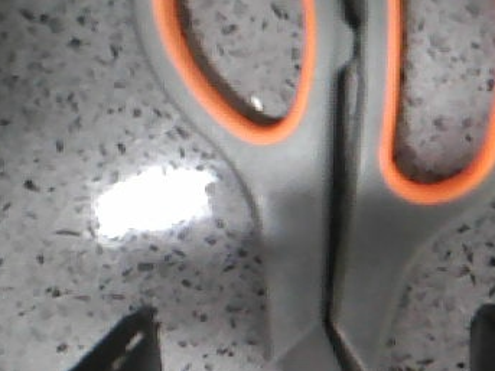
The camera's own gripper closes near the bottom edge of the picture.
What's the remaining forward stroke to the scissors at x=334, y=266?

1 in

